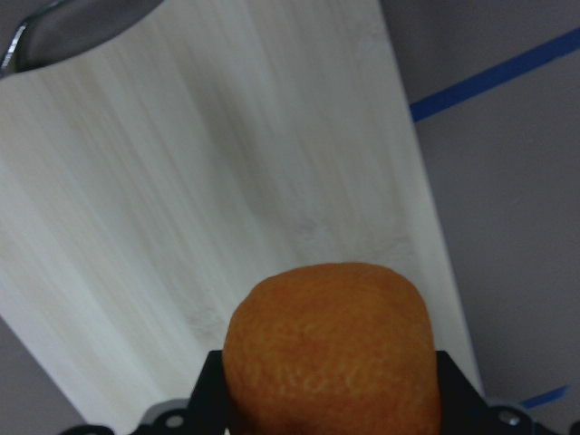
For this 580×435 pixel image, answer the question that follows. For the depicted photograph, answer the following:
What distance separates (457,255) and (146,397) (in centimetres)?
21.0

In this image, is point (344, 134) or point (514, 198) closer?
point (344, 134)

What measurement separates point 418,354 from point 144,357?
0.184 meters

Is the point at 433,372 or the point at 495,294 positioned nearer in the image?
the point at 433,372

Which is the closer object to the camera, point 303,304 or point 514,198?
point 303,304

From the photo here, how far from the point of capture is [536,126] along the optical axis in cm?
21.8

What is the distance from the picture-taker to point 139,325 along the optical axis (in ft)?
0.798

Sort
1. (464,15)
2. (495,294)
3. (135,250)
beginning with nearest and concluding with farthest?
(464,15)
(135,250)
(495,294)

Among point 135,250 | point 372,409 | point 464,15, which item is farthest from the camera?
point 135,250

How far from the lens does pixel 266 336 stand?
0.128 metres

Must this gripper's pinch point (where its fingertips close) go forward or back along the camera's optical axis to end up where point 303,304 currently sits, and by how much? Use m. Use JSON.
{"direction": "back", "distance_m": 0.029}

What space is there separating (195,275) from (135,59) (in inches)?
4.47

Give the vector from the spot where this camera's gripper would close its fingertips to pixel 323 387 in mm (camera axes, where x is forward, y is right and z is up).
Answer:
(-41, -3, 10)

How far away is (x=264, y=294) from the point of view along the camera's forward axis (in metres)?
0.140

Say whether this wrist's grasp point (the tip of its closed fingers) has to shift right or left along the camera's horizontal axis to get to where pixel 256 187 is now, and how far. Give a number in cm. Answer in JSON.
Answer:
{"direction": "left", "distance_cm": 3.1}

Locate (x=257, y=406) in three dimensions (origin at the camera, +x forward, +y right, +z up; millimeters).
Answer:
(124, -10, -55)

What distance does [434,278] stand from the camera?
0.245 m

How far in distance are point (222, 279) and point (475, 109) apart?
0.527 ft

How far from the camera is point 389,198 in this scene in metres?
0.222

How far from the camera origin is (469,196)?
0.231 meters

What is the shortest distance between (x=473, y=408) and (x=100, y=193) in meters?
0.187

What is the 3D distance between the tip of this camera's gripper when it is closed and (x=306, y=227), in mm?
84

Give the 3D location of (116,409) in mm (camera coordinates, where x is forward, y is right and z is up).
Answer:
(267, -112, -121)

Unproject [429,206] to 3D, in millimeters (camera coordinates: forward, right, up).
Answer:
(226, 74, 7)

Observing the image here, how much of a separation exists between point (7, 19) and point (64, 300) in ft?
0.467

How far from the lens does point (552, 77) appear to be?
0.208 metres

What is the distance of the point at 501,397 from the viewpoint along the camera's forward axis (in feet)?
0.961
